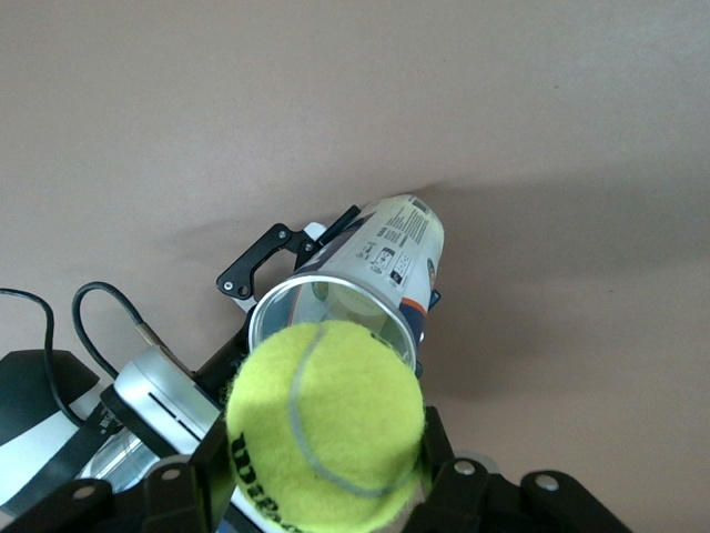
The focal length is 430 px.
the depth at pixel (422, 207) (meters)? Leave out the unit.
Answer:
0.32
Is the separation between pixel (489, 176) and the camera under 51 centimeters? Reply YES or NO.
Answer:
YES
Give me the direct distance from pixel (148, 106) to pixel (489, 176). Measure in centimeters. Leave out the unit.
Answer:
33
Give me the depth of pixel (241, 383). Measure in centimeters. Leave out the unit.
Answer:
13
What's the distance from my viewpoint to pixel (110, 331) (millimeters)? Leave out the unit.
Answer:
530
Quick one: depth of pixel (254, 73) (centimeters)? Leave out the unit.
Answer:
37
